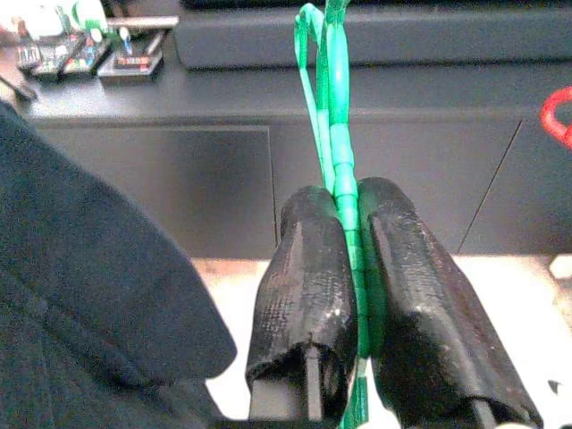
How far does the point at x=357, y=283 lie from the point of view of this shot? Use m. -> 0.075
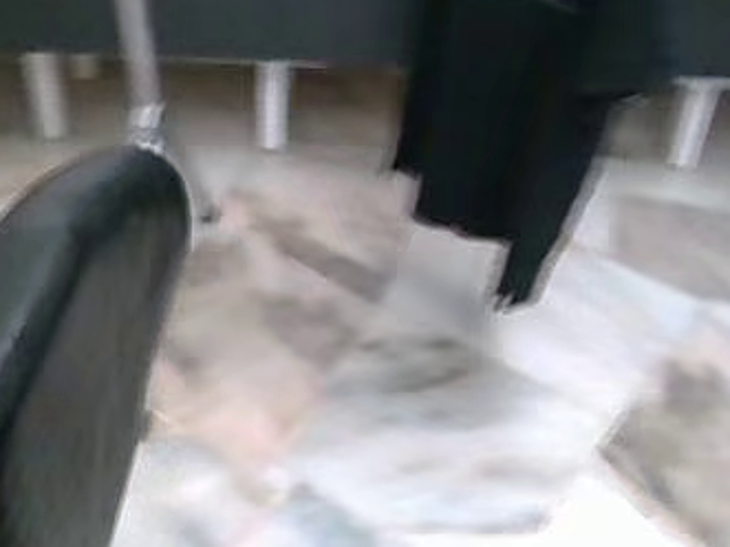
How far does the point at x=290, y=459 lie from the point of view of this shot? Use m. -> 1.049
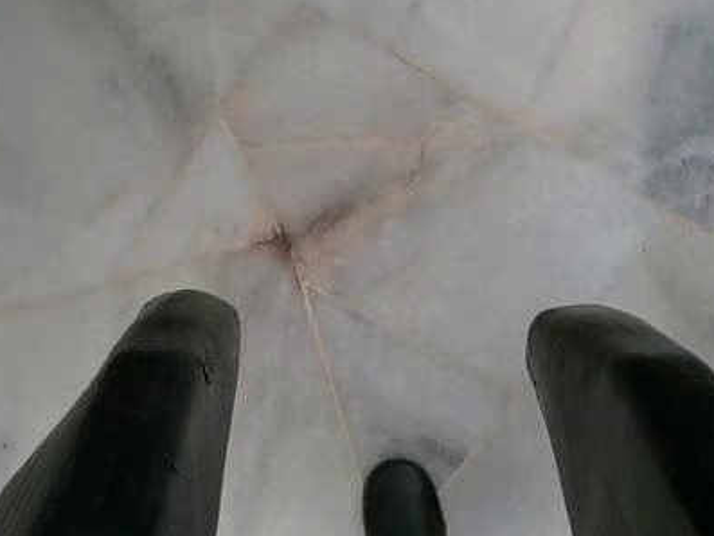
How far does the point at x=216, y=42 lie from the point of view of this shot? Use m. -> 0.714
